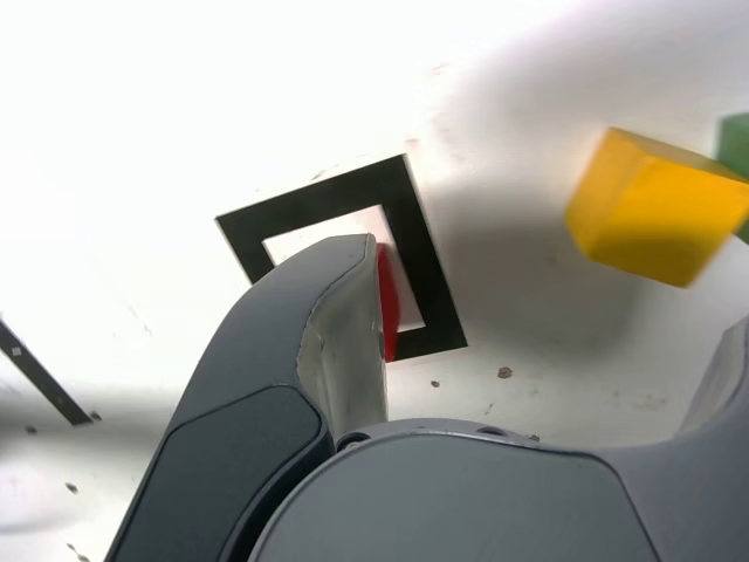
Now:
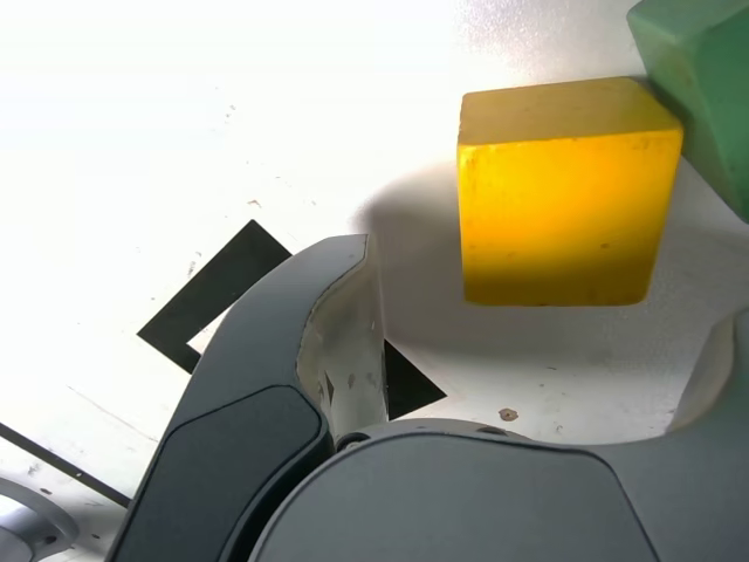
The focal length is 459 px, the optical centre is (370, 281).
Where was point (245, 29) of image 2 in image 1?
[491, 18]
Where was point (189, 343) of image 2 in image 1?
[264, 242]
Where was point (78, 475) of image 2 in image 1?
[16, 354]
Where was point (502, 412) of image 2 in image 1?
[501, 370]
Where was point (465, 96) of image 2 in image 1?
[610, 128]
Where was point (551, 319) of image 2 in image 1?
[575, 302]
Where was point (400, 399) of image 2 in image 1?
[429, 339]
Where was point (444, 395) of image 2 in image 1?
[466, 345]
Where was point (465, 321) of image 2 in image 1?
[516, 287]
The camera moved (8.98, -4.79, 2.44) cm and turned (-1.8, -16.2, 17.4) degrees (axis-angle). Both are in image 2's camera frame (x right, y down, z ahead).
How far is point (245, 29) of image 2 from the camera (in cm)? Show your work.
Same point in image 1: (491, 18)
Lens distortion: small
Without the rotation = (491, 18) rotated by (1.8, 16.2, -17.4) degrees = (545, -77)
Disparity in x = 545 - 245 = 300 px
Pixels from centre = 545 - 370 = 175 px
Depth = (focal length × move right - pixels from centre × move ahead) / disparity = (459 × 8.98 - 175 × 2.44) / 300 = (4121.82 - 427) / 300 = 3694.82 / 300 = 12.3 cm
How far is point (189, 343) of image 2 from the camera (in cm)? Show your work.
Same point in image 1: (264, 242)
Lens distortion: small
Without the rotation = (264, 242) rotated by (1.8, 16.2, -17.4) degrees = (385, 242)
Disparity in x = 385 - 189 = 196 px
Pixels from centre = 385 - 370 = 15 px
Depth = (focal length × move right - pixels from centre × move ahead) / disparity = (459 × 8.98 - 15 × 2.44) / 196 = (4121.82 - 36.6) / 196 = 4085.22 / 196 = 20.8 cm
